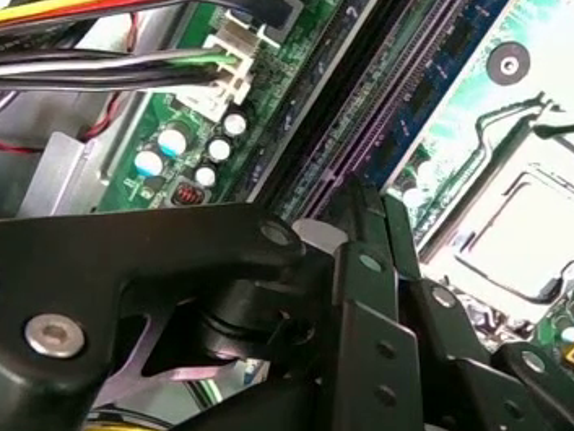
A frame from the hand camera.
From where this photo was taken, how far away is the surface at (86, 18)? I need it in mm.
129 millimeters
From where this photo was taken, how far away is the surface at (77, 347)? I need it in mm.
73 millimeters
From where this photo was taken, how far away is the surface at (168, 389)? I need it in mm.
244 millimeters
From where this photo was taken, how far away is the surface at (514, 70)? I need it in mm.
178 millimeters
